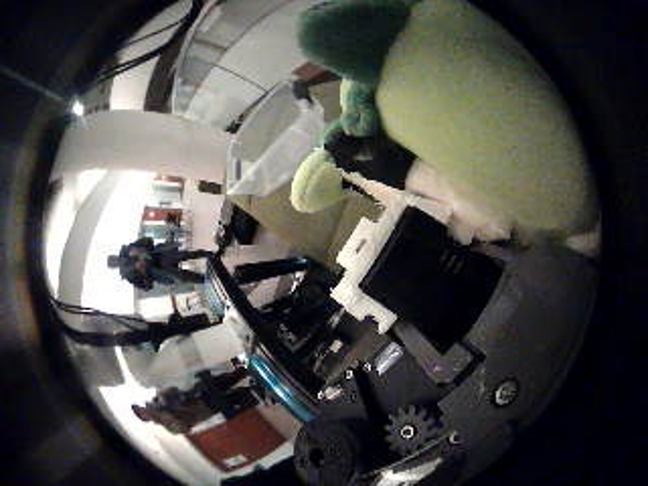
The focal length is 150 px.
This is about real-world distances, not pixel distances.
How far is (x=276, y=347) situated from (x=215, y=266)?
34.5cm

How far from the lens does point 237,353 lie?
29.3 cm

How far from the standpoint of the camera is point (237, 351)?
292mm

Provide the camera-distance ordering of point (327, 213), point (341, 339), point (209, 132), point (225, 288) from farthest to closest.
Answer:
point (209, 132) → point (341, 339) → point (327, 213) → point (225, 288)

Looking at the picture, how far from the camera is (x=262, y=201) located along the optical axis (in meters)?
0.722

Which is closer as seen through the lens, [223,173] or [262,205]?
[262,205]

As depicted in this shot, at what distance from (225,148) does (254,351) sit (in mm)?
1608

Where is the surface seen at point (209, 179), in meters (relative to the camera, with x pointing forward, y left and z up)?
(1.219, 1.090, 0.581)

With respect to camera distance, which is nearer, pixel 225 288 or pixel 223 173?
pixel 225 288

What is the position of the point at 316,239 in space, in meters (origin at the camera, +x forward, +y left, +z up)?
(0.532, 0.016, -0.004)

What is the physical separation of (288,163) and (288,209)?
19.4 centimetres

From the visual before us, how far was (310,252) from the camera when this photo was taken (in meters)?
0.552

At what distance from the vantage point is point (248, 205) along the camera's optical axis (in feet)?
2.662

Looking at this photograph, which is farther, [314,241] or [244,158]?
[244,158]

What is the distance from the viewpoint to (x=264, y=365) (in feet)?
1.002

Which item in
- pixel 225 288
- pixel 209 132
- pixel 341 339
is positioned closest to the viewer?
pixel 225 288

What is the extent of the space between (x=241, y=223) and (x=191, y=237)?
13.420ft

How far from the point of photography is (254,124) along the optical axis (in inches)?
20.81

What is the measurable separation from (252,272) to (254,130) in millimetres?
609

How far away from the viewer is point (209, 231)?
8.990ft

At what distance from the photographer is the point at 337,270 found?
493mm

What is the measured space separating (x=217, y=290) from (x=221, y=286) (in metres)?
0.063

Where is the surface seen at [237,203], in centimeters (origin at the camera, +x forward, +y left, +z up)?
(89.1, 53.4, 22.6)
